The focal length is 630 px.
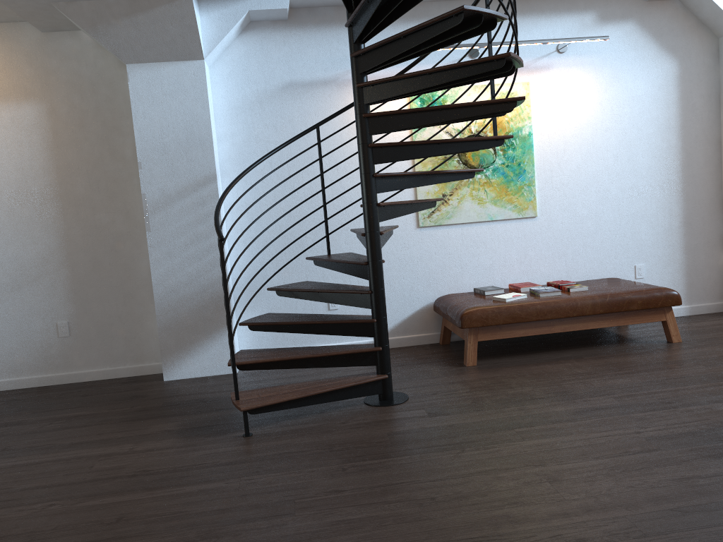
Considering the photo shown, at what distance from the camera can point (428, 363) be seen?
5.00 meters

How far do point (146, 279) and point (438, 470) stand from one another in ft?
10.9

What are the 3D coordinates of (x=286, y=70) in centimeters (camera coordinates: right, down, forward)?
(-64, -170, 532)

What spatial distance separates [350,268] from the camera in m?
4.33

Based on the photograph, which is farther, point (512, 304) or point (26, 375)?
point (26, 375)

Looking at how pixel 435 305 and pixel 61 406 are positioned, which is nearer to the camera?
pixel 61 406

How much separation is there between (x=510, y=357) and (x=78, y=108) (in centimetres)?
406

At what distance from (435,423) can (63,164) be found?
12.2 ft

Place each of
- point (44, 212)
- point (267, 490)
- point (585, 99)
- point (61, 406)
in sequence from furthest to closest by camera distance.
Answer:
1. point (585, 99)
2. point (44, 212)
3. point (61, 406)
4. point (267, 490)

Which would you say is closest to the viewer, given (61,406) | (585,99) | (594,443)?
(594,443)

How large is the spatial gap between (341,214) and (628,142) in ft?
8.90

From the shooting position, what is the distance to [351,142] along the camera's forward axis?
5.44 m

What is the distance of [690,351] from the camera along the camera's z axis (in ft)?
15.5

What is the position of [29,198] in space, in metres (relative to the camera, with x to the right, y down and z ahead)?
(-2.74, -0.60, 5.17)

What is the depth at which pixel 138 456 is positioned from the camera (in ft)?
11.5

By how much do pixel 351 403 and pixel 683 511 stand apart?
2153 millimetres

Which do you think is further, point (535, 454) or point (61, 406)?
point (61, 406)

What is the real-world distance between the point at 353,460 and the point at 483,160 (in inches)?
129

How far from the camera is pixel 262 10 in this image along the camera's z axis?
4.98 m

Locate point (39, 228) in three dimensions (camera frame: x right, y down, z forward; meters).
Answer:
(-2.68, -0.35, 5.20)

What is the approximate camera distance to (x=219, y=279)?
512cm

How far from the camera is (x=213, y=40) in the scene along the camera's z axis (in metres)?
4.94

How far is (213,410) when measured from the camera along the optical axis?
4243mm
